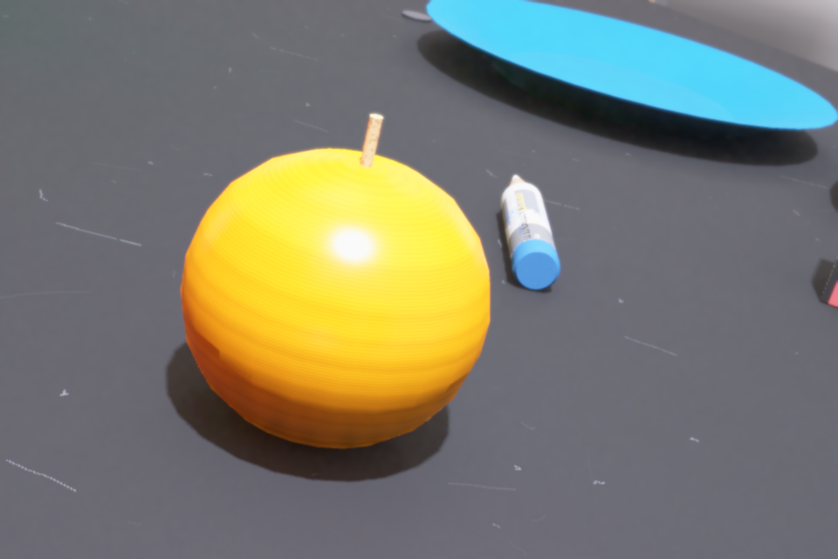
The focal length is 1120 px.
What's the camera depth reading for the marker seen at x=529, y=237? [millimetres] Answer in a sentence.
That's 338 millimetres.
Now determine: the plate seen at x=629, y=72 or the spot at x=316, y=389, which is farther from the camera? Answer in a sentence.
The plate seen at x=629, y=72 is deeper.
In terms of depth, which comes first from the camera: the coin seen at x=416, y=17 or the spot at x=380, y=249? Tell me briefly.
The spot at x=380, y=249.
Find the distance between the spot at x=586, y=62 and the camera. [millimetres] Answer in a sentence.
It's roughly 655 millimetres from the lens.
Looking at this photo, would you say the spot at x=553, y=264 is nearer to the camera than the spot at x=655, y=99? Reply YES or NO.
YES.
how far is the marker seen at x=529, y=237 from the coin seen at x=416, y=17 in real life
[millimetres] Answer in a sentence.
It's about 369 millimetres.
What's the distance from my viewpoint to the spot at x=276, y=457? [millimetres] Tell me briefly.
Looks like 226 millimetres.
